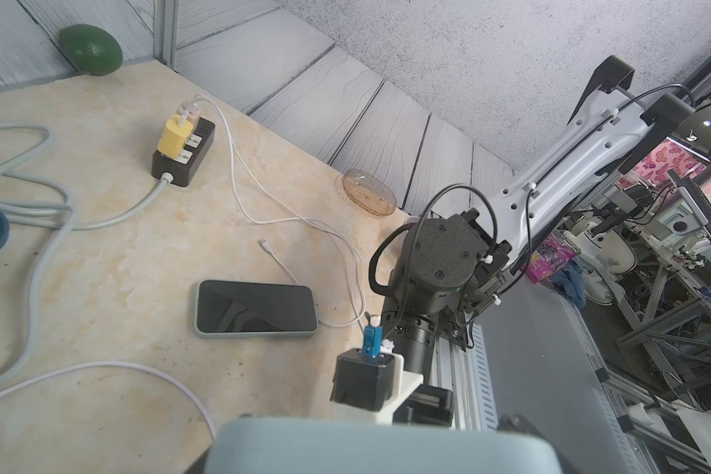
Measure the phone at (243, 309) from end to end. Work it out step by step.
Actual size ≈ 14.3 cm
Edge pixels: (196, 309), (314, 309)
Size in pixels = 314 − 196 = 118 px
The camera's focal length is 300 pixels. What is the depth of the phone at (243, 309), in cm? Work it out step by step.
Distance from the camera = focal length × actual size ÷ size in pixels = 300 × 14.3 ÷ 118 = 36.4 cm
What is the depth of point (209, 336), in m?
0.330
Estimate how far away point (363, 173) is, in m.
0.737
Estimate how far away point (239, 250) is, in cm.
42.5
